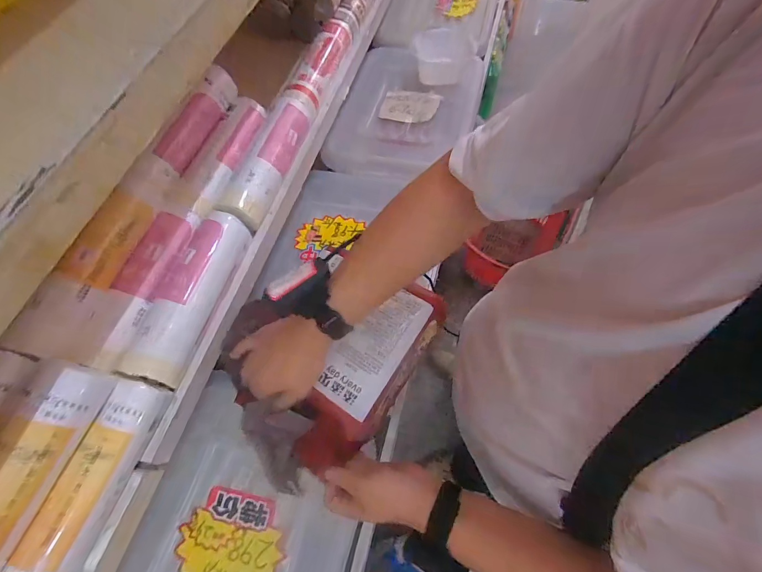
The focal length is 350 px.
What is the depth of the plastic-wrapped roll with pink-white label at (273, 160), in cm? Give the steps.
Edges: (304, 93), (238, 217)
True size ≈ 23.0 cm
Apparent size = √((304 - 238)² + (217 - 93)²) = 140 px
Distance from the camera = focal length × true size / apparent size = 350 × 23.0 / 140 = 57.5 cm
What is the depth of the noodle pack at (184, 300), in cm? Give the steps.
Edges: (229, 213), (145, 379)
True size ≈ 25.0 cm
Apparent size = √((229 - 145)² + (379 - 213)²) = 186 px
Distance from the camera = focal length × true size / apparent size = 350 × 25.0 / 186 = 47.0 cm
